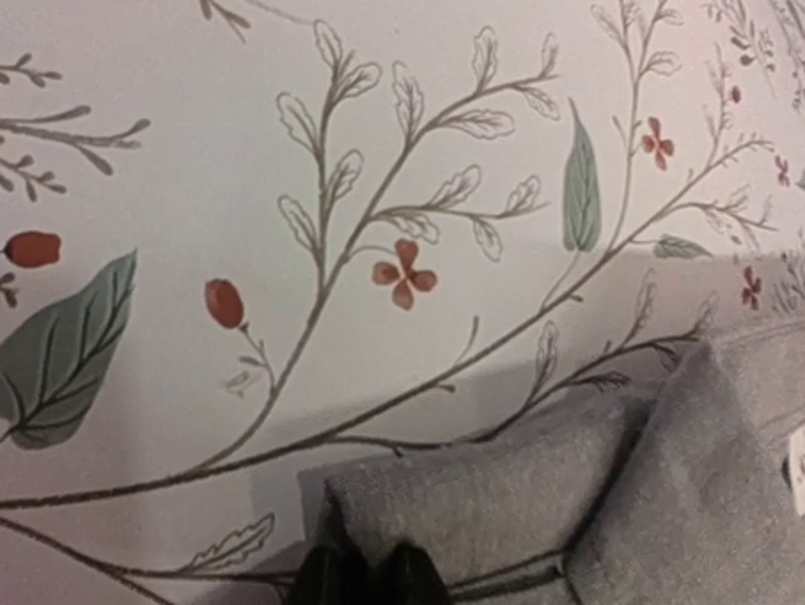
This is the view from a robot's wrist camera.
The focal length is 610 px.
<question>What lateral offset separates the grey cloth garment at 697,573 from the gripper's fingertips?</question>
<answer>The off-center distance of the grey cloth garment at 697,573 from the gripper centerline is 67 millimetres right.</answer>
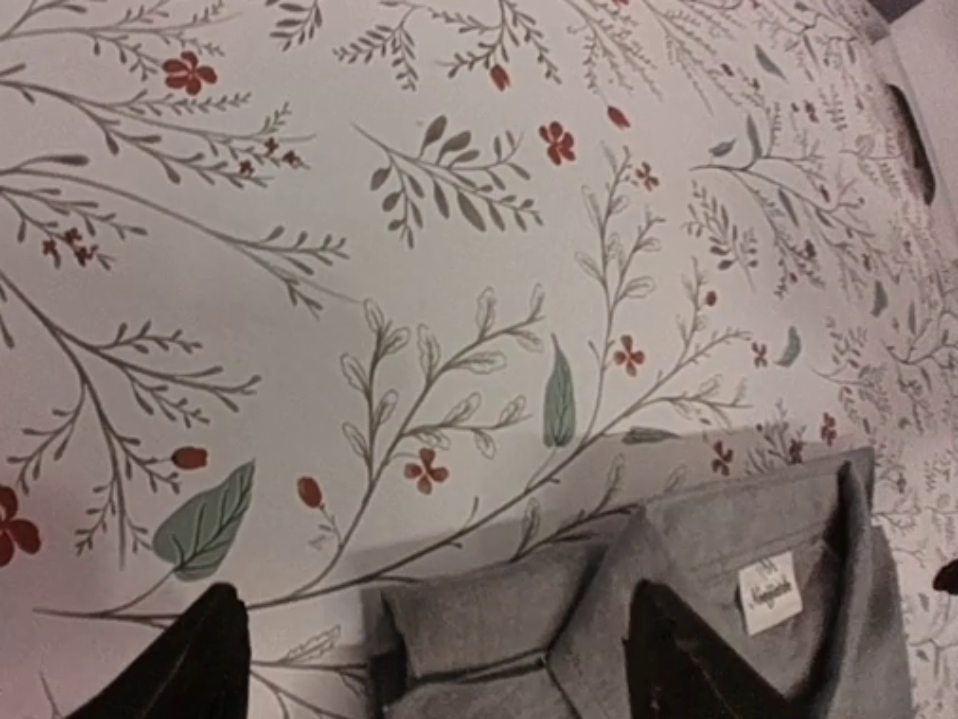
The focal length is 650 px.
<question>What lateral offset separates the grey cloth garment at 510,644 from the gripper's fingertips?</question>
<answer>The off-center distance of the grey cloth garment at 510,644 from the gripper centerline is 19 millimetres right.</answer>
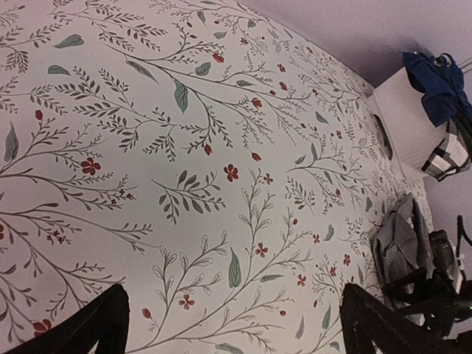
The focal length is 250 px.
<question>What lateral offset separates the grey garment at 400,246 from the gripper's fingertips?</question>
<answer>The off-center distance of the grey garment at 400,246 from the gripper centerline is 304 millimetres right.</answer>
